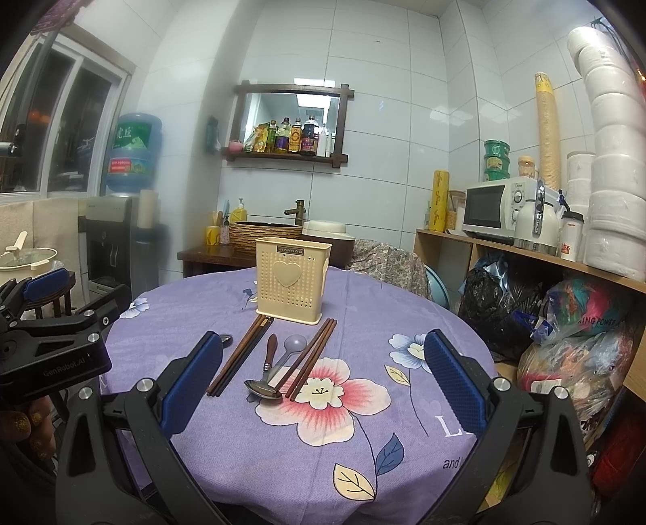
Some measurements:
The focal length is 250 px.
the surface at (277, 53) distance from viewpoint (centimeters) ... 126.6
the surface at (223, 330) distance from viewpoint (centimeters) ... 40.3
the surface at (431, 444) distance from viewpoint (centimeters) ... 19.1
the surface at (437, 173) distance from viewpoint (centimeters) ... 126.4
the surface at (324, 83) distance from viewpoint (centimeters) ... 132.5
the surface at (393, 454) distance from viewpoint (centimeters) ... 18.4
